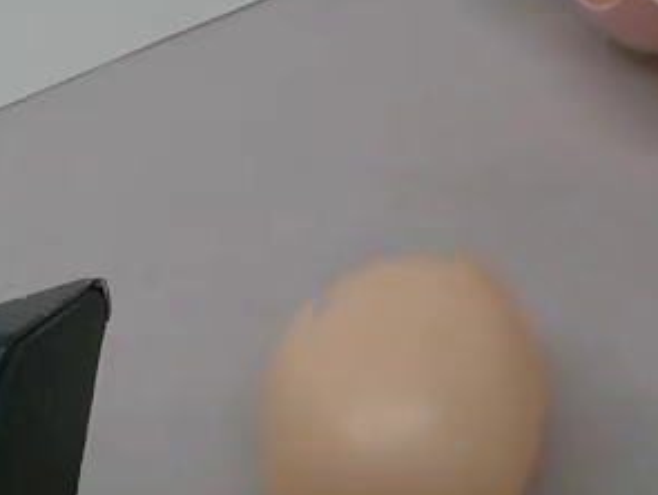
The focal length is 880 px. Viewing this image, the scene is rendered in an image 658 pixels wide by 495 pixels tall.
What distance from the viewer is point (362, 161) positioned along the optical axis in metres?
0.184

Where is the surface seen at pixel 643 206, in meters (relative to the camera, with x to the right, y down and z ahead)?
(0.060, -0.008, 0.170)

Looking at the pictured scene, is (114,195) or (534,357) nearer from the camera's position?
(534,357)

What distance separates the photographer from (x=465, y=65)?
0.659ft

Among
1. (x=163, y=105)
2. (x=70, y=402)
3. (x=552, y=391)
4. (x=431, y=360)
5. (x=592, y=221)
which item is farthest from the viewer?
(x=163, y=105)

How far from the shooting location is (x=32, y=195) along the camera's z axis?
0.615ft

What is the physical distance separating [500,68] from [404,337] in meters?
0.101

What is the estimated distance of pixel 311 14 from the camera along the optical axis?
8.57 inches

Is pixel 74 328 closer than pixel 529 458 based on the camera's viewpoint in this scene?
Yes

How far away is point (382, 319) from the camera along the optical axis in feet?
0.393

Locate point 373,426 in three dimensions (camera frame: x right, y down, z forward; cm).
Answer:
(0.6, 2.3, 11.4)

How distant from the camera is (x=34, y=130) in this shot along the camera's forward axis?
0.656ft

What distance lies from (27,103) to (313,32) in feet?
0.228

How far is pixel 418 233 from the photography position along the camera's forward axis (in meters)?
0.171

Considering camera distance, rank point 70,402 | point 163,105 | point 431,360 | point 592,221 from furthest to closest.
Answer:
point 163,105 > point 592,221 > point 431,360 > point 70,402

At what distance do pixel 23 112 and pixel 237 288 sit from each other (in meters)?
0.077

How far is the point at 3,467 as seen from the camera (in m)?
0.070

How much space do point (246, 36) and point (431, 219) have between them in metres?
0.073

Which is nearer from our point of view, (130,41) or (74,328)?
(74,328)

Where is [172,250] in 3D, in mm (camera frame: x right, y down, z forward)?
(-31, 1, 174)

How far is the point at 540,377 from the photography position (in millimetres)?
127

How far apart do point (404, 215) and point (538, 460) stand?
0.188 ft

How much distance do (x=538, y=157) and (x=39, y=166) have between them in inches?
4.21
